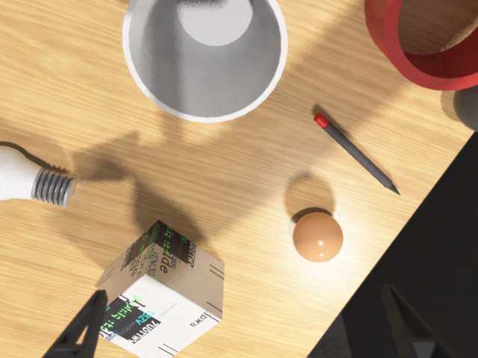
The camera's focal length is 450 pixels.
Query: Approach-axis distance from fingertips to the ball at pixel (x=317, y=237), please. Roughly is fine.
Result: approx. 16 cm
Query: Approach-axis distance from fingertips to the box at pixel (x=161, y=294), please. Roughly is fine.
Result: approx. 13 cm
Query: Approach-axis distance from fingertips to the roll of tape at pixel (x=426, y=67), please. Roughly is fine.
Result: approx. 18 cm
Query: Approach-axis distance from fingertips to the bulb, please. Roughly is fine.
Result: approx. 18 cm
Query: Approach-axis distance from fingertips to the pen, please. Roughly is fine.
Result: approx. 20 cm
Query: Approach-axis distance from fingertips to the cup, please. Roughly is fine.
Result: approx. 19 cm
